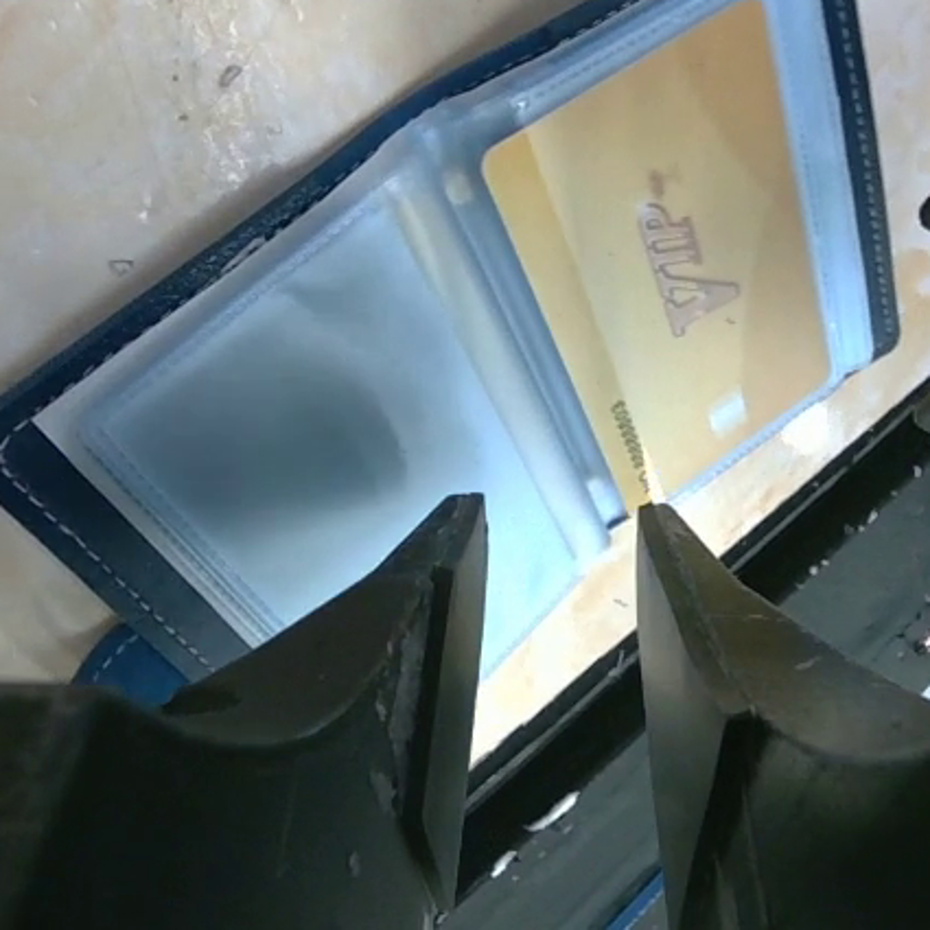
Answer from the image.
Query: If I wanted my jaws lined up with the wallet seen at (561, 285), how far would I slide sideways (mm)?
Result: 1 millimetre to the right
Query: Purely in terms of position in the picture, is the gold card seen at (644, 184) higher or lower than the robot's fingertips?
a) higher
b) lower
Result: a
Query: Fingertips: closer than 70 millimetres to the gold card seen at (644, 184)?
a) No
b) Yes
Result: b
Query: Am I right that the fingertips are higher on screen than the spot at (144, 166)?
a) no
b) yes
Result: a
